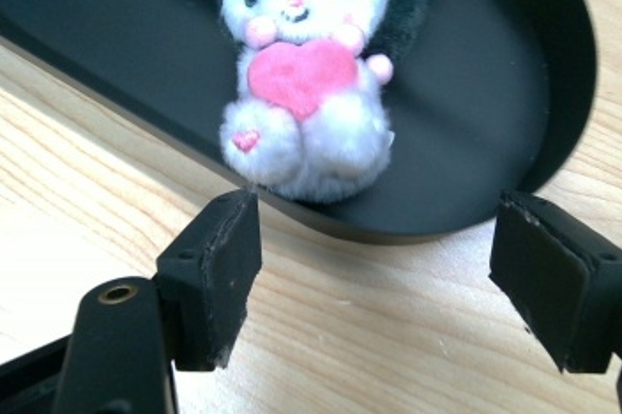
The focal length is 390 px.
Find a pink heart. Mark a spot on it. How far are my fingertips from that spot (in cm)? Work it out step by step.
Where the fingertips would meet: at (376, 223), depth ≈ 11.2 cm
Pink heart: at (297, 73), depth ≈ 10.7 cm
Forward = object depth − fingertip depth = 10.7 − 11.2 = -0.5 cm
Right of the fingertips ≈ -2.2 cm
Down from the fingertips ≈ -4.2 cm
Straight-line distance = √(forward² + right² + down²) = √((-0.5)² + (-2.2)² + (-4.2)²) = 4.8 cm
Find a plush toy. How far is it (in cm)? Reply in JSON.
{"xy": [306, 135], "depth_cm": 10.7}
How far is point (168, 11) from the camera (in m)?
0.165
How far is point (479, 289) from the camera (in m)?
0.150
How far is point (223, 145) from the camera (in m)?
0.110
